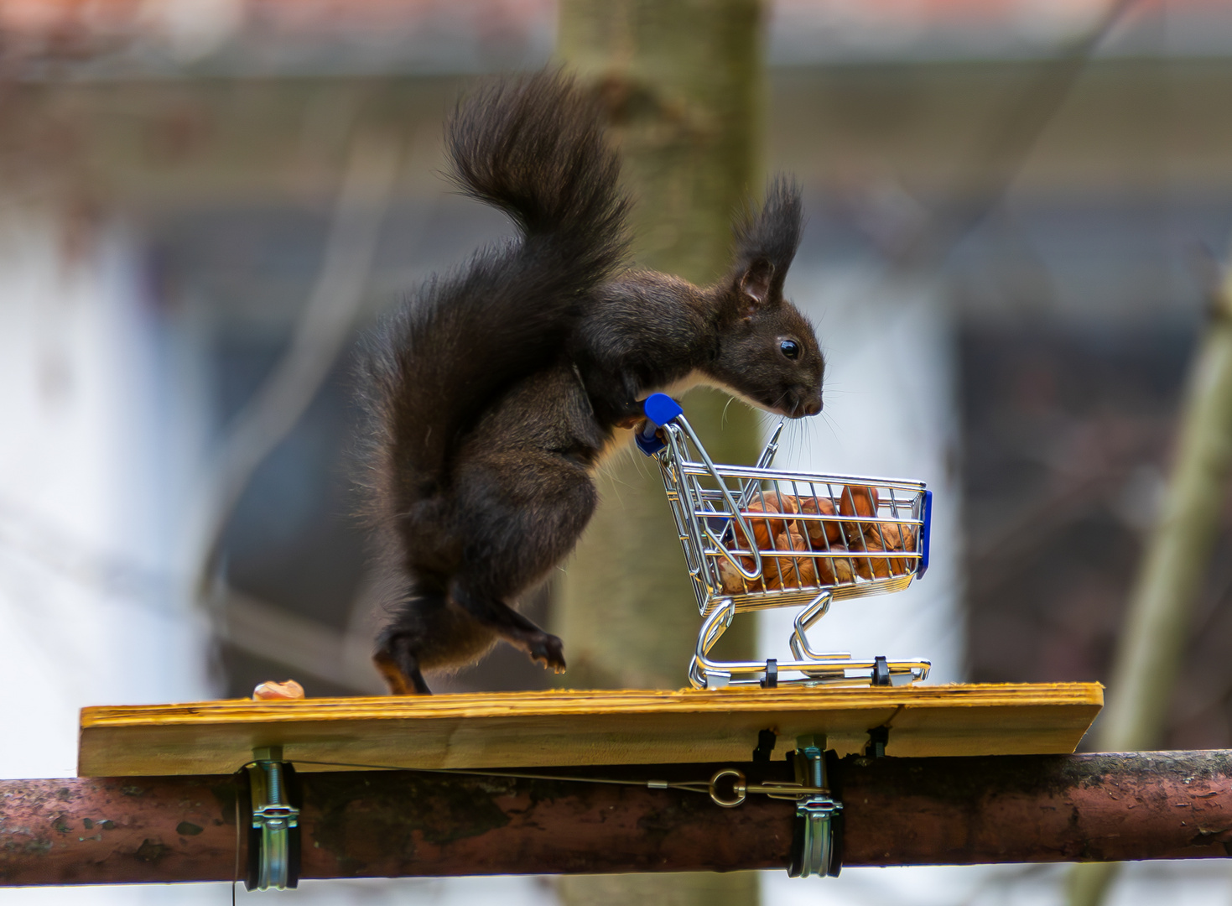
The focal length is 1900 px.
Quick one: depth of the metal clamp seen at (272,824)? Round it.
77 cm.
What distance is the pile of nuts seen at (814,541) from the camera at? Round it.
82 cm.
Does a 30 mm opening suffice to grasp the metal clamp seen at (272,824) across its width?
Yes.
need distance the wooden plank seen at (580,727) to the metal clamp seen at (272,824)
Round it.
13 cm.
